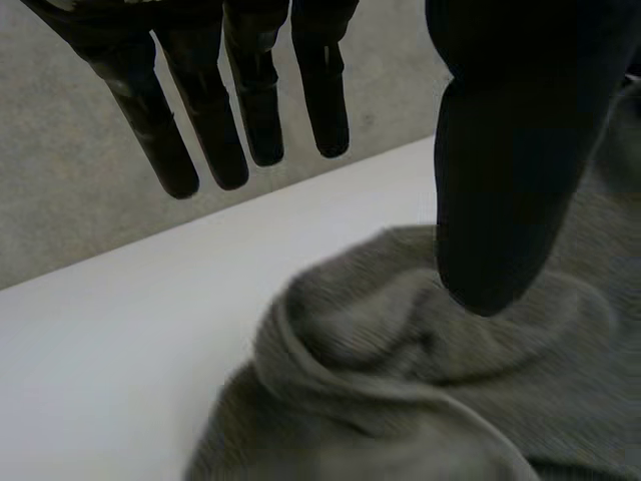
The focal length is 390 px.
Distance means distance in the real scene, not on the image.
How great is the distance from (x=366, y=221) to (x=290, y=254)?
12.6 centimetres

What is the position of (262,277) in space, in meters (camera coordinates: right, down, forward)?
(-0.074, 0.042, 0.495)

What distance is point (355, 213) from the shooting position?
0.610 m

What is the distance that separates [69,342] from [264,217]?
0.320m

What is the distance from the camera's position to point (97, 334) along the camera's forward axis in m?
0.455

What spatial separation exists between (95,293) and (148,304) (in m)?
0.110

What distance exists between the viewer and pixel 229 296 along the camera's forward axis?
0.470 metres

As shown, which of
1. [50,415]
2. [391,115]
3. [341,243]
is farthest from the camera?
[391,115]

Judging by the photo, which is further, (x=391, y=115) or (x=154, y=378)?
(x=391, y=115)

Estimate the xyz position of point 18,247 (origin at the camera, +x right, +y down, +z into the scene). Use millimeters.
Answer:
(-470, 5, 604)

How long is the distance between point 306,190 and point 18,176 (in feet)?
1.448

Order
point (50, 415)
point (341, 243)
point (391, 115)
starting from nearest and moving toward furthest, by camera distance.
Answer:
point (50, 415) → point (341, 243) → point (391, 115)

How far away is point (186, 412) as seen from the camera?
12.92 inches

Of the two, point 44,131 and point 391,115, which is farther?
point 391,115

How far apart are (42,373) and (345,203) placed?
454 mm

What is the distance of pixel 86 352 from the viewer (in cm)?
42.9

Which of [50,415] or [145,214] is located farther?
[145,214]

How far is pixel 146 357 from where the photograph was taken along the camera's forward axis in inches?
15.86

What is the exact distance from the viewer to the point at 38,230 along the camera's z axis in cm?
60.8

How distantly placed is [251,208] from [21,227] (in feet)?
1.157

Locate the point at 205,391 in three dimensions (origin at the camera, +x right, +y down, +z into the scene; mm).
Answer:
(-102, 130, 344)

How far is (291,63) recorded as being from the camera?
671 millimetres

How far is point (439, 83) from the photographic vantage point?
2.644ft
